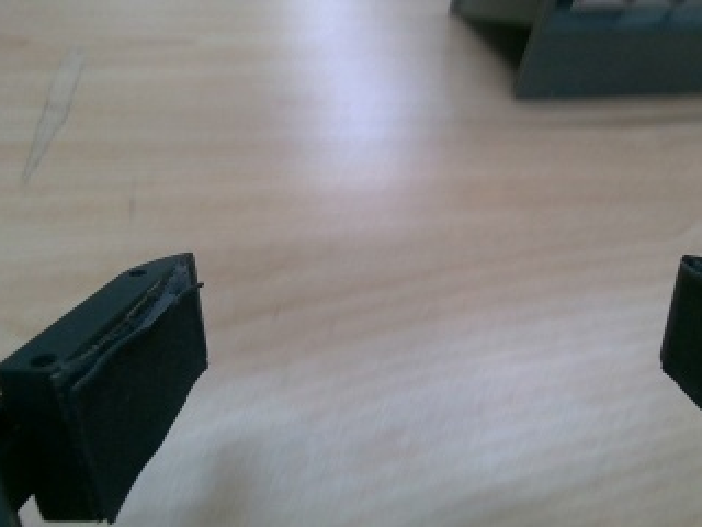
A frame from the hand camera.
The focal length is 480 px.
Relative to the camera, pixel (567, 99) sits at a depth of 22.8 cm.
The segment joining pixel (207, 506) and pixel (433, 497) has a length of 5.9 cm.
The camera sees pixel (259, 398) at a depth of 14.0 cm.
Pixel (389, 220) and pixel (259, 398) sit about 8.2 cm from each other.
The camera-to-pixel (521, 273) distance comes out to 17.4 cm.
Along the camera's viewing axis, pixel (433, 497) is 12.8 cm out.
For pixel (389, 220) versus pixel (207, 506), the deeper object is pixel (389, 220).
